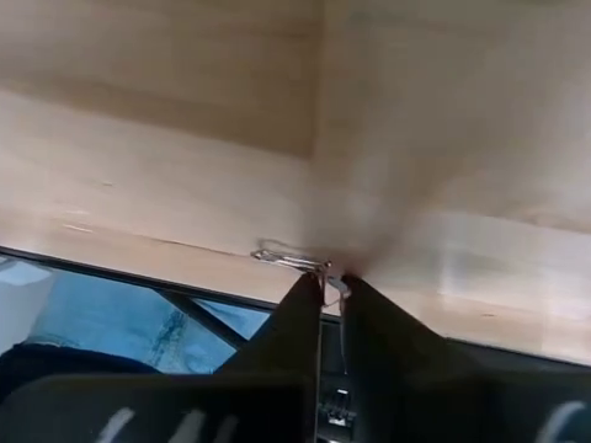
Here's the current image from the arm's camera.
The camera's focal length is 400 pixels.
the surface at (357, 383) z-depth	84 mm
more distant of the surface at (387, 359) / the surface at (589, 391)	the surface at (387, 359)
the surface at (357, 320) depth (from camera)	81 mm
